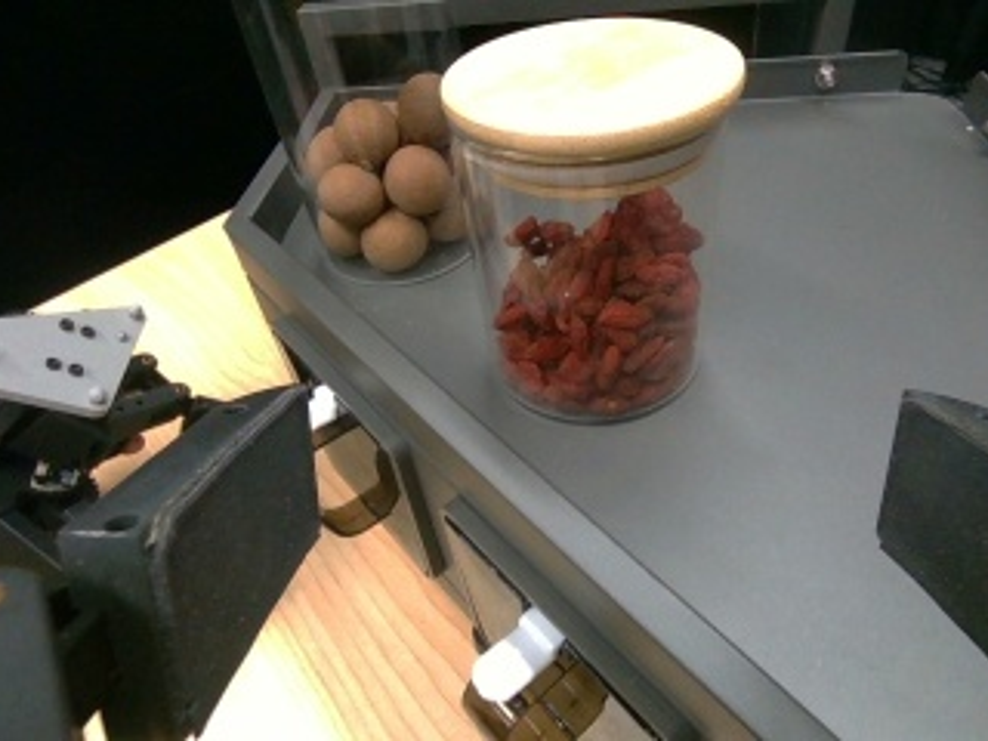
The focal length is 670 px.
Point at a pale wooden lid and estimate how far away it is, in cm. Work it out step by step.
Location: (600, 87)
Opposite edges: (443, 89), (739, 89)
Size in pixels = 739 - 443 = 296 px
True size ≈ 6.3 cm
Depth = focal length × true size / size in pixels = 670 × 6.3 / 296 = 14.3 cm
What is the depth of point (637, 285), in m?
0.159
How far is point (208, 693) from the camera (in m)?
0.068
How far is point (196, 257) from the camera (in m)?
0.494
